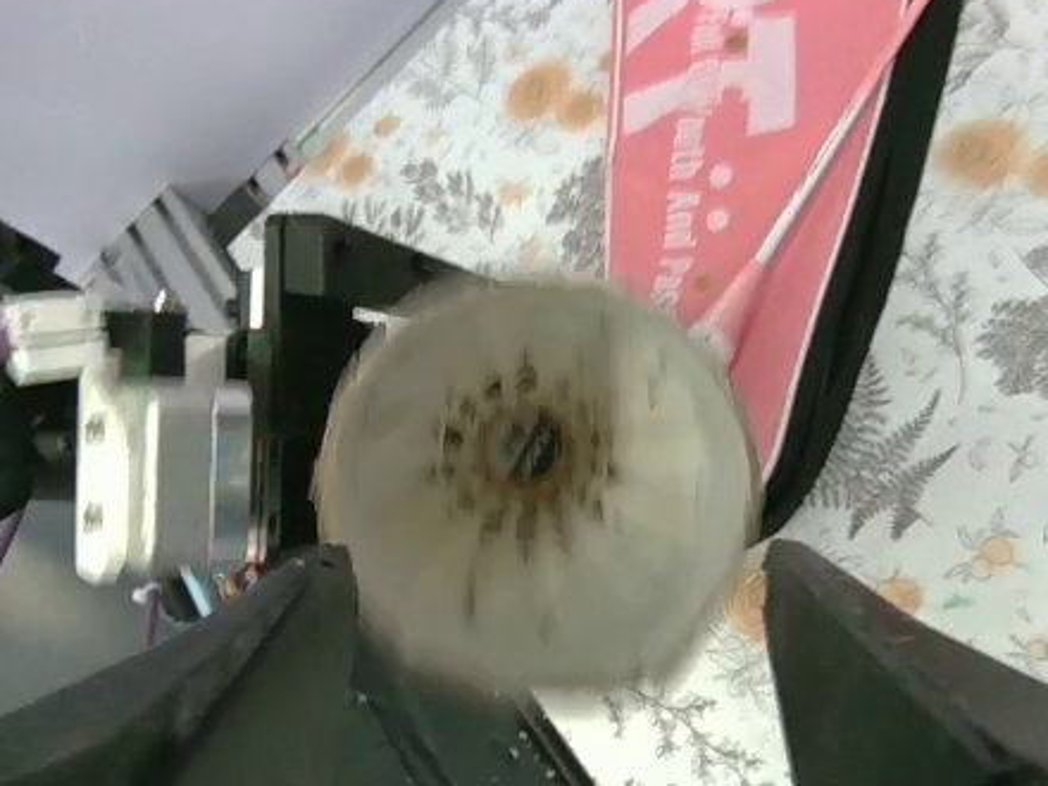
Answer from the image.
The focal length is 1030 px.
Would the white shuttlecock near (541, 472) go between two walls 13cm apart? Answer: Yes.
